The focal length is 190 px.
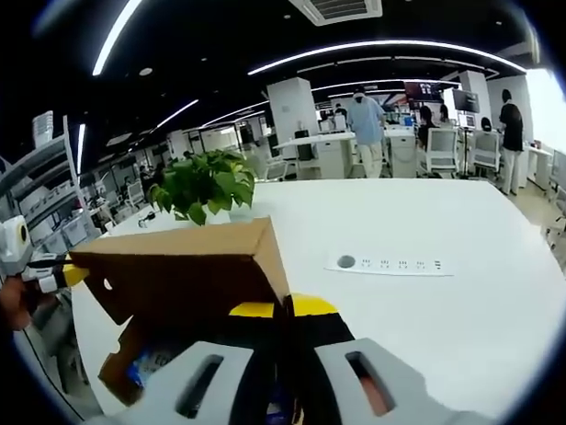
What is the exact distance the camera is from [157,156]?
16.410 feet

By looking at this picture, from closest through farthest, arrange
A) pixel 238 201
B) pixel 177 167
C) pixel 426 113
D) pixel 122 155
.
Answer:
pixel 177 167
pixel 238 201
pixel 426 113
pixel 122 155

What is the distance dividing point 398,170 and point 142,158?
260.90 inches

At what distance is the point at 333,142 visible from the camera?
2.81m

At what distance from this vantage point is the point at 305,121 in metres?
4.98

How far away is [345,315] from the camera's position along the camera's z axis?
0.922 feet

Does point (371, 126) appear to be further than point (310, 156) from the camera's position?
No

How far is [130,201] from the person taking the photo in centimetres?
382.9

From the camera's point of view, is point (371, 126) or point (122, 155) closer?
point (371, 126)

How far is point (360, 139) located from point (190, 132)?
487.9 centimetres

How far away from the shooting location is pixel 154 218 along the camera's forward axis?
1.03 meters

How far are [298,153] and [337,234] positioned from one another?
415.4 centimetres

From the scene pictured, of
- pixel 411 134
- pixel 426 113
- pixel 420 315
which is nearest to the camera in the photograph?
pixel 420 315

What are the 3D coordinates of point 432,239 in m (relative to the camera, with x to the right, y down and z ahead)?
(0.369, 0.068, 0.372)

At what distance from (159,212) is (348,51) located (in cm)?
462.5

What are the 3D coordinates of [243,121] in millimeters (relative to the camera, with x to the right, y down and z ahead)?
(-1183, -2740, 5334)

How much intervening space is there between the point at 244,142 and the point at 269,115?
1.13 metres

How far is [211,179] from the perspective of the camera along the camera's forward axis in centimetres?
53.0

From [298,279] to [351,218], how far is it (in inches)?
10.79

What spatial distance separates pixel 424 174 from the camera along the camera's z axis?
1.95 metres

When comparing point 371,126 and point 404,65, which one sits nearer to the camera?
point 371,126

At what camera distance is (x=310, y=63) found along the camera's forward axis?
3.71 m

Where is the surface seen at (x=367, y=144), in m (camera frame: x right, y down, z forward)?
(1.128, -0.894, 2.285)
